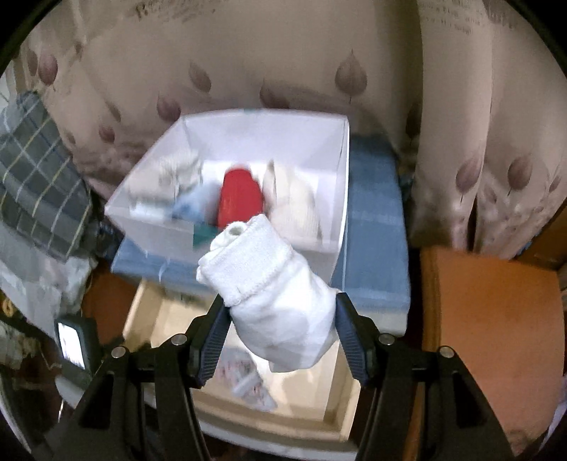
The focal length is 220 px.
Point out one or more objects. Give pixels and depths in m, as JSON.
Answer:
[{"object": "spotted roll", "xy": [247, 382], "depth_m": 0.289}, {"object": "white rolled garment", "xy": [269, 283], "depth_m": 0.099}, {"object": "curtain", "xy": [283, 53], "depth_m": 0.252}, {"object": "white box", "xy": [333, 149], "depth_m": 0.331}, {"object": "drawer", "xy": [340, 396], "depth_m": 0.286}, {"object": "red roll", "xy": [239, 195], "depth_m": 0.253}]

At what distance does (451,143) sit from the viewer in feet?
0.726

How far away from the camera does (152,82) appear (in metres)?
0.292

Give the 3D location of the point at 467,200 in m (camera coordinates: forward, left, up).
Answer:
(0.289, -0.319, 0.068)

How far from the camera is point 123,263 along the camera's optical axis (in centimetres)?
28.4

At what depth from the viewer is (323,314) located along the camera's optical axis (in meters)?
0.103

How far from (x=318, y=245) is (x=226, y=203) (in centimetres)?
12.5

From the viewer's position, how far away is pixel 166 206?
23.7cm

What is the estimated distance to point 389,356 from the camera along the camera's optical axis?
0.064 m

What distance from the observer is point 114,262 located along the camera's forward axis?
11.33 inches

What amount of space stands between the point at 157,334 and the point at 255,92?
0.487 metres

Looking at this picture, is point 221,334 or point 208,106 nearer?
point 221,334

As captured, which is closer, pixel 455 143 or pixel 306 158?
pixel 455 143

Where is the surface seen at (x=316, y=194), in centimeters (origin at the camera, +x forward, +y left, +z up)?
(34.9, -4.9, 7.3)

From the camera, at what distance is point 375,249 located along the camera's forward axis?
0.279 m

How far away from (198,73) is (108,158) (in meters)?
0.453

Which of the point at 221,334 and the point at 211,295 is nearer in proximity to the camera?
the point at 221,334

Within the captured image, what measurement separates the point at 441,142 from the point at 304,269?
0.292 m
